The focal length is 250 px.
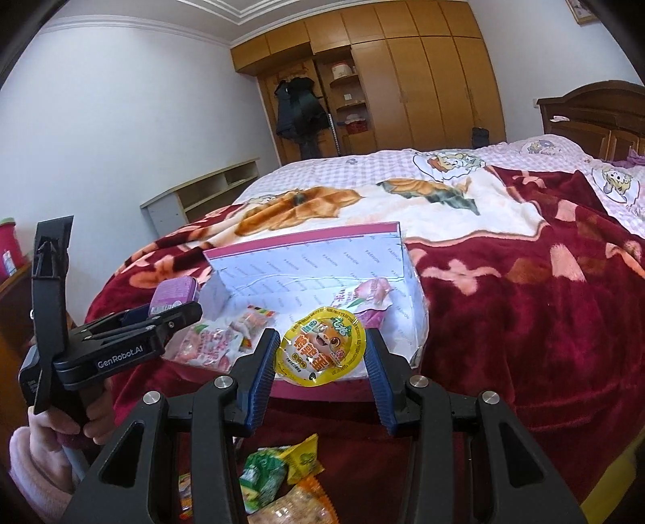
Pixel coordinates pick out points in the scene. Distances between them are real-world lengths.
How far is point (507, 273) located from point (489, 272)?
0.037 m

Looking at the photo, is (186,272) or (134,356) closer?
(134,356)

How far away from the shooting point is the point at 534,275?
23.1 centimetres

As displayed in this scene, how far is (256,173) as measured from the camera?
7.118 ft

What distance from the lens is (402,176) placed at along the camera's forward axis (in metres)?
0.761

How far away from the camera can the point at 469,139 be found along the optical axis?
7.096 feet

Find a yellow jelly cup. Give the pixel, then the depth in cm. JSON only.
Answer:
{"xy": [320, 350], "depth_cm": 11.0}

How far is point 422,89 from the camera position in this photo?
201.7 centimetres

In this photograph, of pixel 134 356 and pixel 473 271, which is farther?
pixel 473 271

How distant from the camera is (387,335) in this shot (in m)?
0.245

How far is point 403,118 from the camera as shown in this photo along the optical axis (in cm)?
226.4

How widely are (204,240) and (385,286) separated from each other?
0.488m

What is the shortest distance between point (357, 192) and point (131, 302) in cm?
65.2

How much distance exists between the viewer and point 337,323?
116 mm

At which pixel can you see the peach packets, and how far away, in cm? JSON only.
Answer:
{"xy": [217, 343], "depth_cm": 25.8}

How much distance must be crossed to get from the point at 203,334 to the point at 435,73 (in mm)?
3066

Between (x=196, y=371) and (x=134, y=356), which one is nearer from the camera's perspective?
(x=134, y=356)

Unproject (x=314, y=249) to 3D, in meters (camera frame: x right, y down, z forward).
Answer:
(-0.011, -0.026, 0.302)

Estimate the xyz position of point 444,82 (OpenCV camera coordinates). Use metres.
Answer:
(1.323, -2.073, 1.888)
